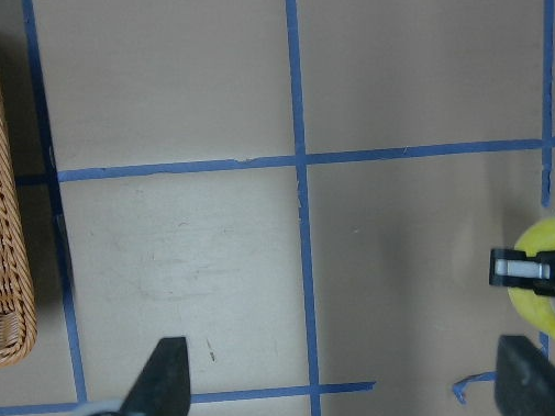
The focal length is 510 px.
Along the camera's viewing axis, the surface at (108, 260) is 51.1 centimetres out.
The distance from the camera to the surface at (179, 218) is 50.4 centimetres.
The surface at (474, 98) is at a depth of 48.0 centimetres.
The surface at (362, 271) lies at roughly 50.7 centimetres from the camera.
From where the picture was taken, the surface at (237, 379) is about 52.6 centimetres away.
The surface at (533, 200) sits 49.2 centimetres from the camera.
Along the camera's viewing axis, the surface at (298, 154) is 49.2 centimetres out.
